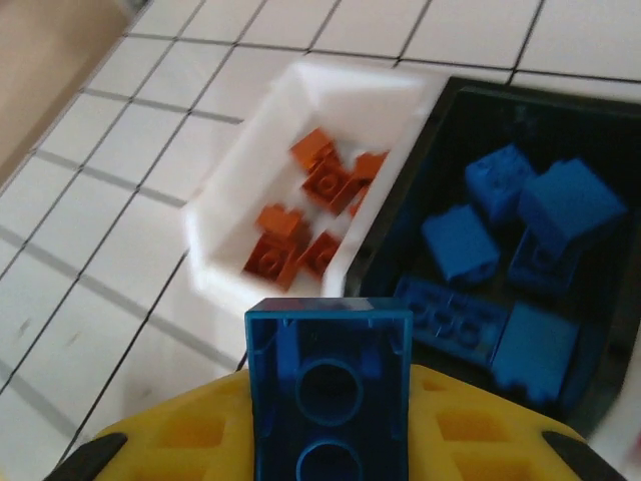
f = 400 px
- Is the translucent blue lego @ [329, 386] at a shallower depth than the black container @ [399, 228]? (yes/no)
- Yes.
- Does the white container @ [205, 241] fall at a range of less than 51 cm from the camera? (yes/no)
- Yes.
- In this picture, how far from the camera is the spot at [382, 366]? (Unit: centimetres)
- 7.0 cm.
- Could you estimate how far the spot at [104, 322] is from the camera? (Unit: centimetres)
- 33.7 cm.
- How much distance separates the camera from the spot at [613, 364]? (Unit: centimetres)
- 15.1 cm.
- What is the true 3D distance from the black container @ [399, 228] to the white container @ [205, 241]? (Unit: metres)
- 0.133 m.
